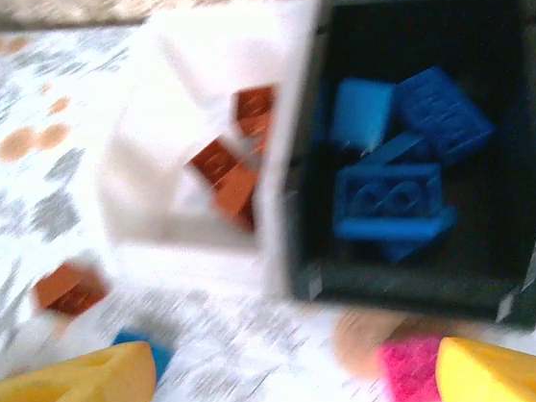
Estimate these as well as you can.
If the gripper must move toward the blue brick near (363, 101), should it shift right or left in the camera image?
right
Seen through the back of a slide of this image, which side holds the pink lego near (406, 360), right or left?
left
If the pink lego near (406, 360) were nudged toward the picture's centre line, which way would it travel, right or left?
left
